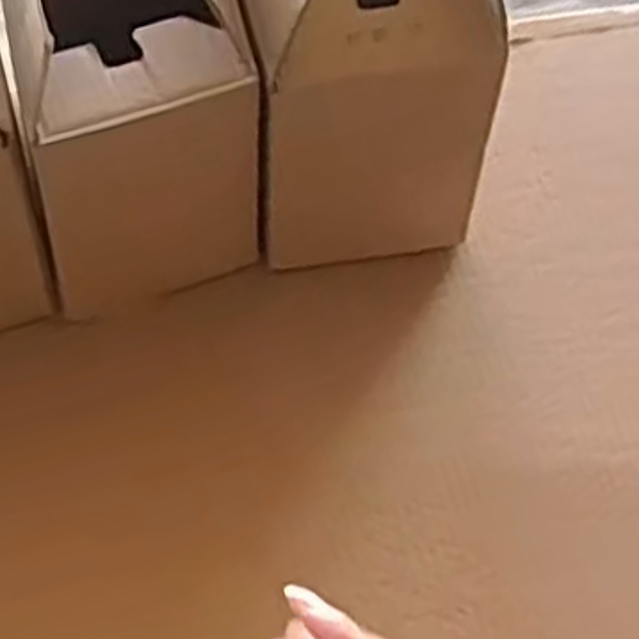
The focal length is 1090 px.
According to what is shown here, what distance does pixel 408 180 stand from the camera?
26.51 inches

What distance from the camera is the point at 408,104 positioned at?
63.5cm

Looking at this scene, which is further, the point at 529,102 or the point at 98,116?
the point at 529,102

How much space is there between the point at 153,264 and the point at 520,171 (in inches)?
10.10

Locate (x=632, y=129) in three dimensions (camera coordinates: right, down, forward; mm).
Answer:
(219, -133, 787)

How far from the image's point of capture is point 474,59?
0.616m

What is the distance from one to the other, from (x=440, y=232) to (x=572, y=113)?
0.158 m

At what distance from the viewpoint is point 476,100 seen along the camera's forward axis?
0.634 meters

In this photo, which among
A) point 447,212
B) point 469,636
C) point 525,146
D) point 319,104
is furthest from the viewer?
point 525,146

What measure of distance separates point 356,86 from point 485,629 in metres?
0.305

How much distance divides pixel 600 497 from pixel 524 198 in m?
0.211

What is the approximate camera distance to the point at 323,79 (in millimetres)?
616

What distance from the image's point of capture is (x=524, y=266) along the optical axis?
711 mm

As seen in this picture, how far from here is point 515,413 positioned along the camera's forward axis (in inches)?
25.83

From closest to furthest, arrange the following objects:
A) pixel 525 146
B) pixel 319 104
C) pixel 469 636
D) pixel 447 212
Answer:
pixel 469 636 < pixel 319 104 < pixel 447 212 < pixel 525 146

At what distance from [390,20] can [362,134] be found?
7.3cm

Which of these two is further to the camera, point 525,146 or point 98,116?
point 525,146

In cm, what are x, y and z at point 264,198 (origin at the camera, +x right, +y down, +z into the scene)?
(-3.4, -7.4, 67.1)

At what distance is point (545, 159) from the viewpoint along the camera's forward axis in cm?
76.2

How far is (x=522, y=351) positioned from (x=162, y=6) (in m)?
0.296

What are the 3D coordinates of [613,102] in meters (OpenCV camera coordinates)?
(0.208, -0.154, 0.798)

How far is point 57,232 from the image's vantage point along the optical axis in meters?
0.662
